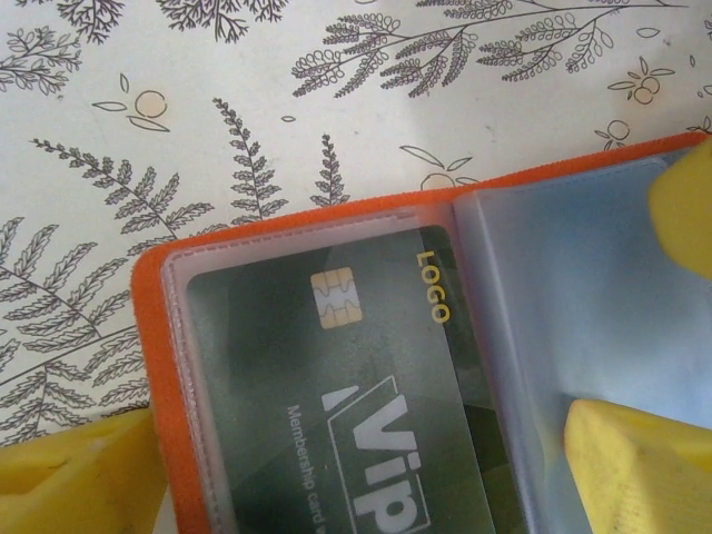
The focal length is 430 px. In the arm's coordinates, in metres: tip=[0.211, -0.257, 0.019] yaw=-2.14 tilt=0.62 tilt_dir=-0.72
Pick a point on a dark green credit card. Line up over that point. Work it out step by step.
Dark green credit card: at (334, 423)
Going straight down, the gripper lands at: (368, 426)
Gap right in the image ≈ -0.007 m
Gap up in the image ≈ 0.002 m
Image right, in the arm's axes = (cos(yaw), sin(yaw)) = (cos(-2.14), sin(-2.14)) = (-0.539, -0.842)
Image up, in the arm's axes = (-sin(yaw), cos(yaw)) = (0.842, -0.539)
Move = gap right * image right + gap up * image up = -0.007 * (-0.539, -0.842) + 0.002 * (0.842, -0.539) = (0.005, 0.005) m
Goal = tip + move = (0.211, -0.257) + (0.005, 0.005) = (0.216, -0.252) m
Distance to move = sqrt(0.005^2 + 0.005^2) = 0.007 m
Lined up before the move (within 0.02 m)? 0.007 < 0.02, so yes
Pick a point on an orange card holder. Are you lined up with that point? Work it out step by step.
Orange card holder: at (156, 334)
Going straight down, the gripper lands at: (368, 426)
Gap right in the image ≈ -0.041 m
Gap up in the image ≈ 0.020 m
Image right, in the arm's axes = (cos(yaw), sin(yaw)) = (cos(-2.14), sin(-2.14)) = (-0.539, -0.842)
Image up, in the arm's axes = (-sin(yaw), cos(yaw)) = (0.842, -0.539)
Move = gap right * image right + gap up * image up = -0.041 * (-0.539, -0.842) + 0.020 * (0.842, -0.539) = (0.039, 0.024) m
Goal = tip + move = (0.211, -0.257) + (0.039, 0.024) = (0.250, -0.233) m
Distance to move = sqrt(0.039^2 + 0.024^2) = 0.046 m
Lined up (within 0.02 m)? 0.046 >= 0.02, so no
